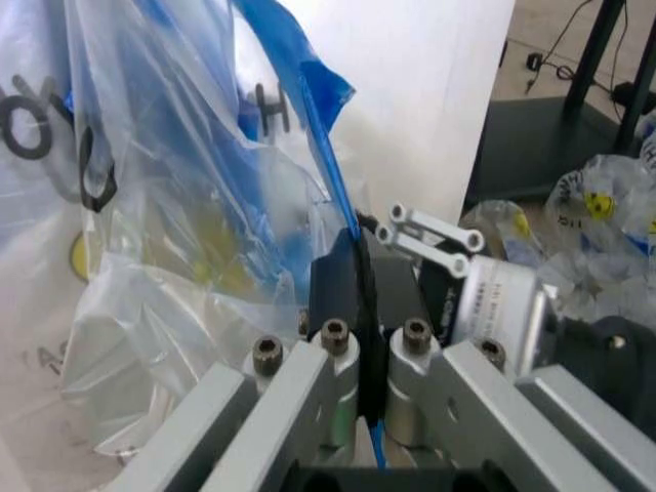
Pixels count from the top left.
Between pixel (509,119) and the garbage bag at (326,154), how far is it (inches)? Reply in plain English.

Just about 49.7 inches.

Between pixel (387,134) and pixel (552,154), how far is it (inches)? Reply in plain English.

Just about 33.1 inches.

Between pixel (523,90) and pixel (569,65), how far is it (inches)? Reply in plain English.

Just about 14.6 inches.

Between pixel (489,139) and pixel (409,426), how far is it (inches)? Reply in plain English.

Just about 45.3 inches.

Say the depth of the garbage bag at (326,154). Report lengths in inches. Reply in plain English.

I'd say 5.4 inches.

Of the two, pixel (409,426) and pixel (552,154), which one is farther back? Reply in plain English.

Pixel (552,154) is the farther one.

